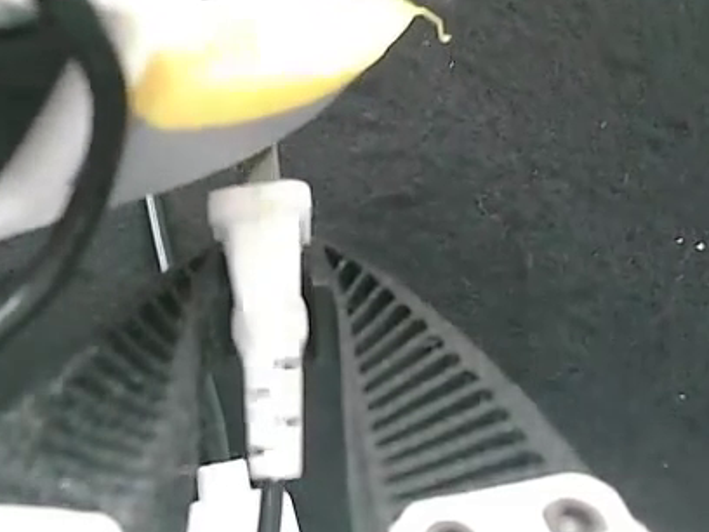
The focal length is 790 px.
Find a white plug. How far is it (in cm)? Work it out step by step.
Position in the image: (261, 219)
Opposite edges: (259, 185), (259, 478)
Size in pixels = 478 - 185 = 293 px
Actual size: about 4.3 cm
Depth = focal length * actual size / size in pixels = 790 * 4.3 / 293 = 11.6 cm
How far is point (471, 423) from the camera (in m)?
0.09
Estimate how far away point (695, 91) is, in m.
0.26
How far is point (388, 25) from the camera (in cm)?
10.9
